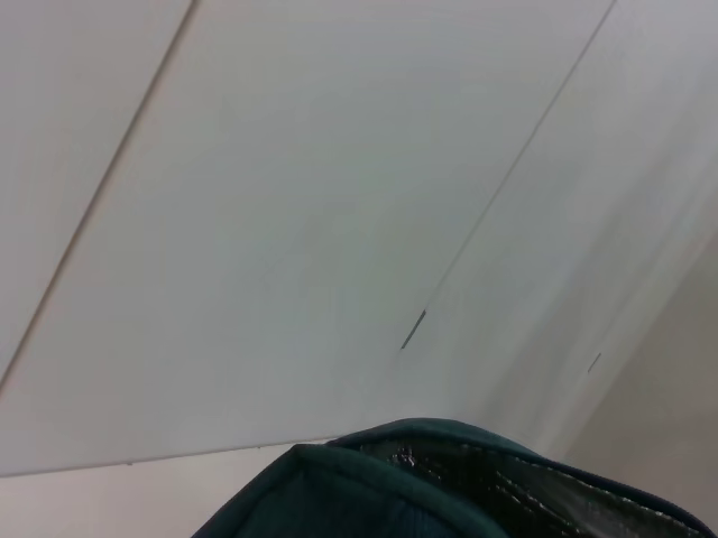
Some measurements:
Q: Does pixel (195, 85) or pixel (533, 274) sit farther from the camera?
A: Pixel (533, 274).
Q: Does pixel (338, 17) or pixel (691, 28) sit farther from the camera?
A: Pixel (691, 28).
Q: Does pixel (58, 500) or pixel (452, 121) sit farther from the camera?
A: Pixel (452, 121).
Q: Say the depth of pixel (145, 325). Measure in m.
A: Approximately 0.378 m.
Q: Measure how far pixel (338, 17) and pixel (533, 274) are from each other. Measure in m.
A: Approximately 0.476 m.
Q: How far is pixel (145, 325) to pixel (58, 500)? Measure in m.
A: Approximately 0.103 m.
